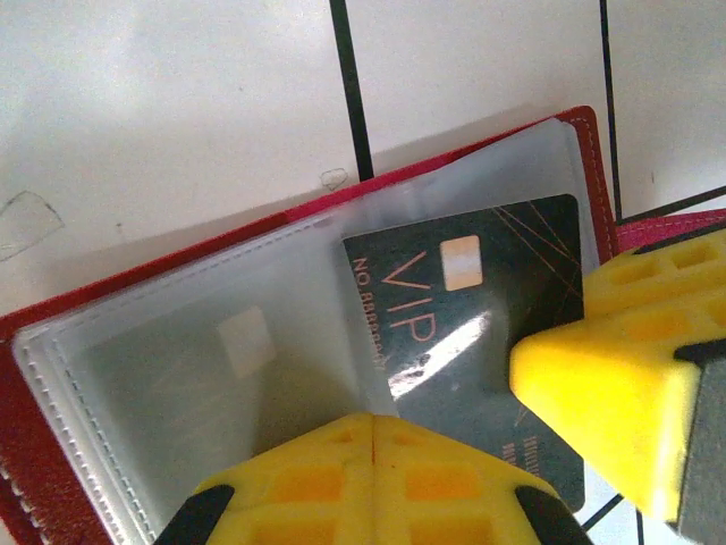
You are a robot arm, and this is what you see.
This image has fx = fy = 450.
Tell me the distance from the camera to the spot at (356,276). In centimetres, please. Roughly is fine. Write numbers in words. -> nine centimetres
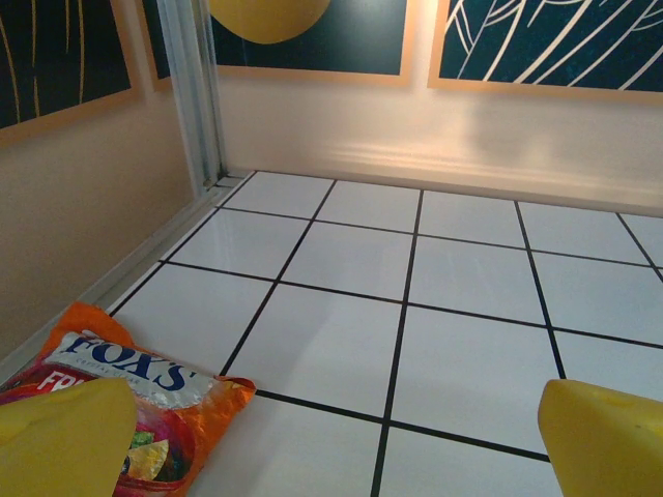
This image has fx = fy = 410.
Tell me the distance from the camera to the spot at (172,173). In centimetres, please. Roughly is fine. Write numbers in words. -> forty-eight centimetres
